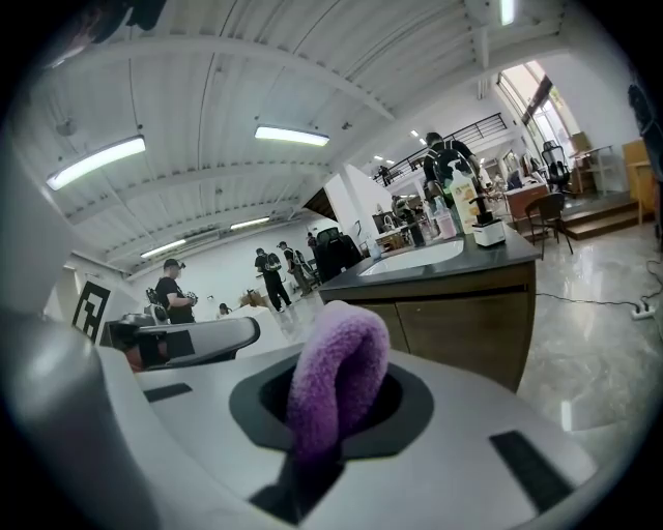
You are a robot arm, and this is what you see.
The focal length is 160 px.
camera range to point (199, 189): 2.2 m
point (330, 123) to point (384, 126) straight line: 1.0 m
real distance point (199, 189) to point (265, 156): 1.4 m
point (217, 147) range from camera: 1.6 m
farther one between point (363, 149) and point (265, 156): Point (363, 149)
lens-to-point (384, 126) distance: 2.2 m
